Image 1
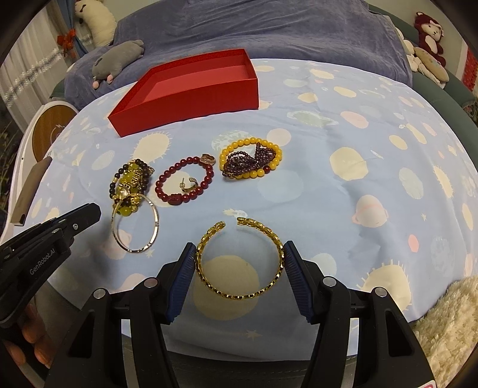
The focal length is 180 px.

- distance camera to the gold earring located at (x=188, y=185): 0.188 meters
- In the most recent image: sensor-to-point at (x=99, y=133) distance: 0.293 meters
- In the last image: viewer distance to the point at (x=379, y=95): 0.273 meters
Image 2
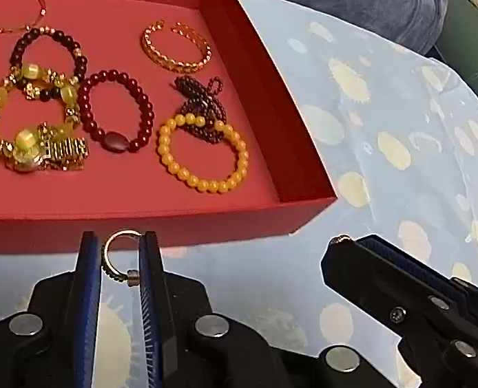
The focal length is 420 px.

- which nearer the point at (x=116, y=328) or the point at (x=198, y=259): the point at (x=116, y=328)
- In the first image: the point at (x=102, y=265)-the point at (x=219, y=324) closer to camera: the point at (x=219, y=324)
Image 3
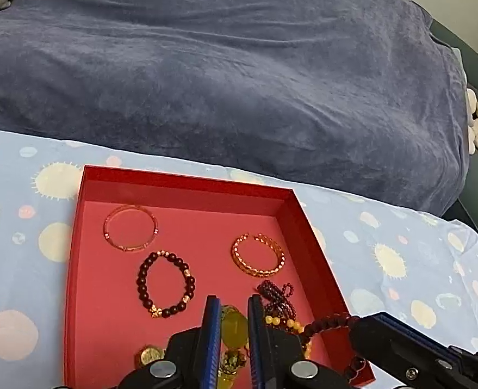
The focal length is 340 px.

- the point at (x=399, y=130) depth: 1.047 meters
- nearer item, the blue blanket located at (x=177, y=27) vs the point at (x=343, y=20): the blue blanket located at (x=177, y=27)
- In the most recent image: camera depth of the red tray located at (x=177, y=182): 0.350 meters
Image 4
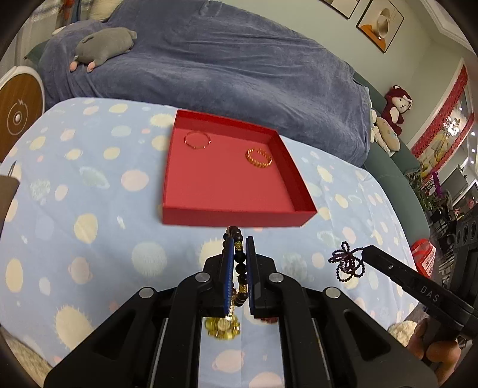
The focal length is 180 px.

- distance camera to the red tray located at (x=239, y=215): 0.245 meters
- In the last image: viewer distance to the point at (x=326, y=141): 1.013 meters
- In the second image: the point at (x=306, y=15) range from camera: 0.505 meters
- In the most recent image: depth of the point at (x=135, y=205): 0.236 meters
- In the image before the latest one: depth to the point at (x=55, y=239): 0.290 meters
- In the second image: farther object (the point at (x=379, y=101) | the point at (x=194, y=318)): the point at (x=379, y=101)
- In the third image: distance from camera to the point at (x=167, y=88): 0.779 meters
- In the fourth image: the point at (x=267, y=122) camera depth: 0.893 meters
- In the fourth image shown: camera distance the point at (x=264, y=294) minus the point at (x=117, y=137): -0.232 meters
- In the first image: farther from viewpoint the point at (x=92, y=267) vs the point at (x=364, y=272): the point at (x=92, y=267)
